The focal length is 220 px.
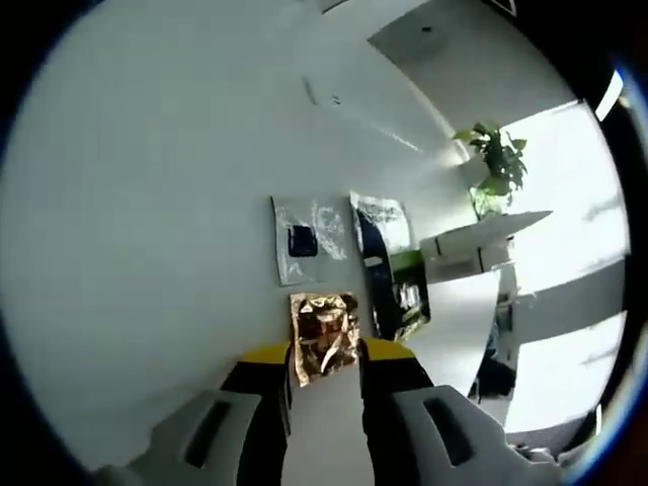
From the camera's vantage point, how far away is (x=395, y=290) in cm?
20.1

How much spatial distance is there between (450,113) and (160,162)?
269.0 centimetres

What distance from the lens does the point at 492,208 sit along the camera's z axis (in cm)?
87.4

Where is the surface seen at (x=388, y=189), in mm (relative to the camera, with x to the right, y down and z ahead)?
(74, -65, 251)

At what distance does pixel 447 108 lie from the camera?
1828 mm

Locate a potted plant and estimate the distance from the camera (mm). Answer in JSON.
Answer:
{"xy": [494, 162], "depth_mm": 656}

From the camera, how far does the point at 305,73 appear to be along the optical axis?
0.211 metres

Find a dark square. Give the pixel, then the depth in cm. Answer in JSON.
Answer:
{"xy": [309, 240], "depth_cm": 15.5}

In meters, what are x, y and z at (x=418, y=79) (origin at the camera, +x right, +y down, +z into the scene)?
(1.123, -2.024, 1.909)

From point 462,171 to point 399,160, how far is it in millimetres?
698

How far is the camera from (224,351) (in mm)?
99

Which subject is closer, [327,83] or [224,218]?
[224,218]

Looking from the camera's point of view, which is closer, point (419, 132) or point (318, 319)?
point (318, 319)

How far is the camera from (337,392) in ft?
0.451

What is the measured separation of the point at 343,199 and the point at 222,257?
0.118 metres

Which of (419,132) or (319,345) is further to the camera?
(419,132)

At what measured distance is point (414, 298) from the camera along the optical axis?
0.221 m

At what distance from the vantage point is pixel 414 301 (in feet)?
0.724

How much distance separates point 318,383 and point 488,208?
1.172m
